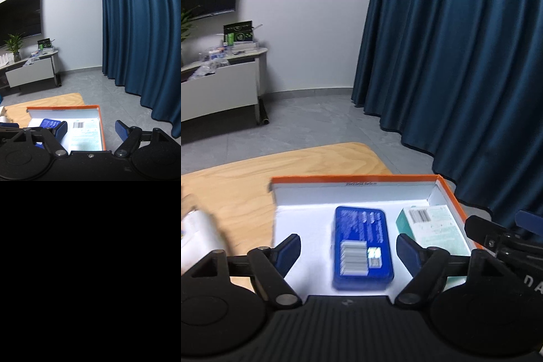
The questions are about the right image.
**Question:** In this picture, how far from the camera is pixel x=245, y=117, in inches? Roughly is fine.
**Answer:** Approximately 45 inches.

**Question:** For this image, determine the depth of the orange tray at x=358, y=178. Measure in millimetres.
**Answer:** 249 millimetres, roughly.

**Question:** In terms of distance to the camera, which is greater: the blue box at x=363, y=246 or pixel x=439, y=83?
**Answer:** It would be pixel x=439, y=83.

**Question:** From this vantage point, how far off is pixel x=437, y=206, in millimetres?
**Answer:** Around 256 millimetres.

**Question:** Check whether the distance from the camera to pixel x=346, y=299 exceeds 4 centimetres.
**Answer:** yes

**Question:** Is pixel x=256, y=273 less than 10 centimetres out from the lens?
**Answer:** yes

